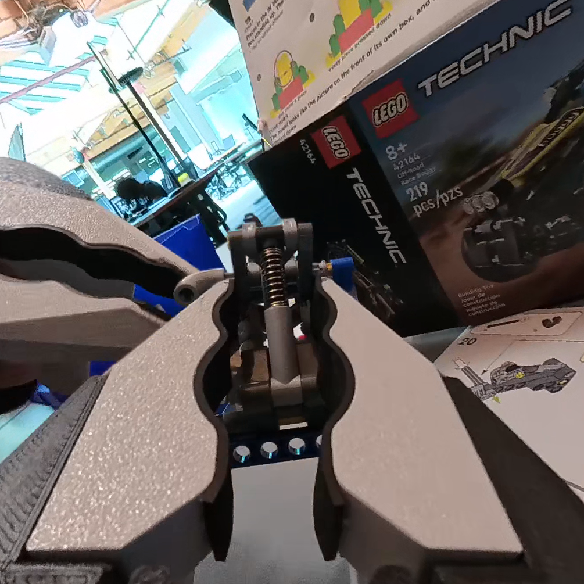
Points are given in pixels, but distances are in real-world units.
<question>Tell me how far it is between the point at [226, 350] and the point at [495, 543].</question>
<answer>62 mm</answer>
<question>Does the point at [320, 475] sit beyond the 40 mm mark from the camera? Reply YES or NO.</question>
<answer>YES</answer>
<question>How far is the point at [302, 160] located from the point at [387, 253]?</question>
<answer>68 mm</answer>
